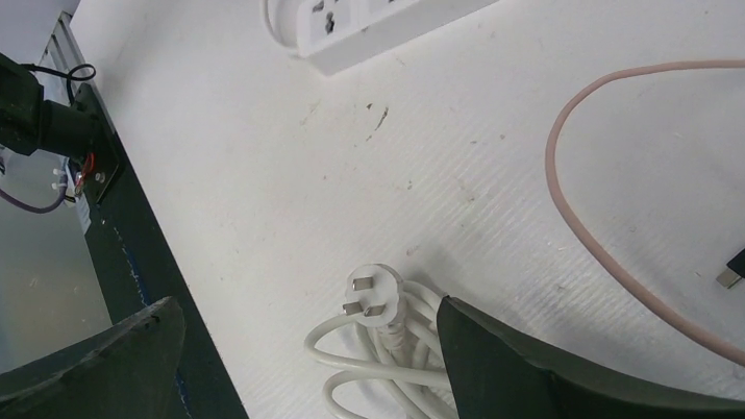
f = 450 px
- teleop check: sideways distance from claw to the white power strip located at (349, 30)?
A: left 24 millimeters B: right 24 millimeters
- B: right 24 millimeters
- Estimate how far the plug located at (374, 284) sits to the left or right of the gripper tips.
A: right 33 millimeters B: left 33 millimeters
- A: right 33 millimeters
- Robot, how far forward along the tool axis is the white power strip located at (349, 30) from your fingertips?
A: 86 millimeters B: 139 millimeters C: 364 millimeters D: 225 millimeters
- D: 225 millimeters
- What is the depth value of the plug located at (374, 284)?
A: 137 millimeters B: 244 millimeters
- B: 244 millimeters
